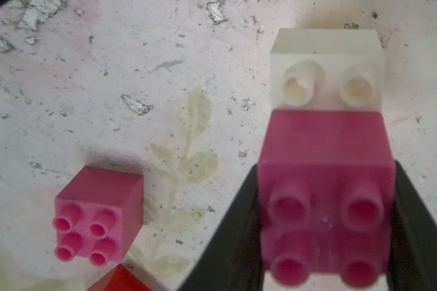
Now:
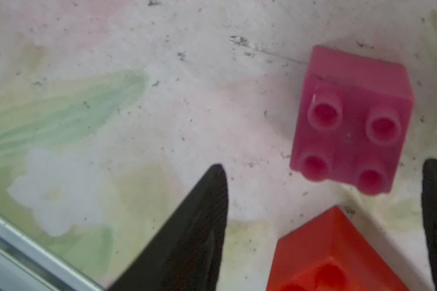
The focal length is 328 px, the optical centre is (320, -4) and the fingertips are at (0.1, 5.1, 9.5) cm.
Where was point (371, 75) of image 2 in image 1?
[103, 192]
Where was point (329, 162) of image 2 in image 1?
[71, 249]
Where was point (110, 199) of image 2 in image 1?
out of view
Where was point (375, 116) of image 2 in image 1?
[90, 222]
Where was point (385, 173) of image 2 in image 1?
[106, 254]
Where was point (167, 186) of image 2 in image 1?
[3, 261]
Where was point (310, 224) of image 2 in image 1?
[104, 278]
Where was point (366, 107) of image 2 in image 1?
[90, 216]
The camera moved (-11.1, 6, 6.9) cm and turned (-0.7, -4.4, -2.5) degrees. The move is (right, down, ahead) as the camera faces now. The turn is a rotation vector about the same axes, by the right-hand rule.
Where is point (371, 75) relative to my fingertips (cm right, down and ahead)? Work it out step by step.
Match in image 1: (103, 192)
Lens distortion: small
With the camera's turn undone = (103, 192) rotated by (0.7, 4.4, 2.5) degrees = (131, 169)
Parallax in x = 131 − 371 = -240 px
Pixels from centre = 131 − 320 = -189 px
Depth = (focal length × move right − pixels from centre × move ahead) ÷ parallax = (328 × (-11.1) − (-189) × 6.9) ÷ (-240) = (-3640.8 − (-1304.1)) ÷ (-240) = -2336.7 ÷ (-240) = 9.7 cm
Right of the camera = (x − centre x) × depth ÷ focal length = (371 − 320) × 9.7 ÷ 328 = 1.5 cm
Down from the camera = (y − centre y) × depth ÷ focal length = (75 − (-4)) × 9.7 ÷ 328 = 2.3 cm
Offset = (right, down, depth) − fingertips = (1.5, 2.3, 9.7) − (0.1, 5.1, 9.5) = (1.4, -2.8, 0.2) cm
Between the fingers? no
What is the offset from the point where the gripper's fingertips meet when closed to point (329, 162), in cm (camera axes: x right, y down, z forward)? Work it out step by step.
Match in image 1: (71, 249)
Lens distortion: small
With the camera's turn undone = (71, 249) rotated by (0.7, 4.4, 2.5) degrees = (101, 220)
Parallax in x = 101 − 329 = -228 px
Pixels from centre = 101 − 320 = -219 px
Depth = (focal length × move right − pixels from centre × move ahead) ÷ parallax = (328 × (-11.1) − (-219) × 6.9) ÷ (-228) = (-3640.8 − (-1511.1)) ÷ (-228) = -2129.7 ÷ (-228) = 9.3 cm
Right of the camera ≈ 0.3 cm
Down from the camera ≈ 4.4 cm
Offset = (right, down, depth) − fingertips = (0.3, 4.4, 9.3) − (0.1, 5.1, 9.5) = (0.2, -0.7, -0.2) cm
Between the fingers? yes
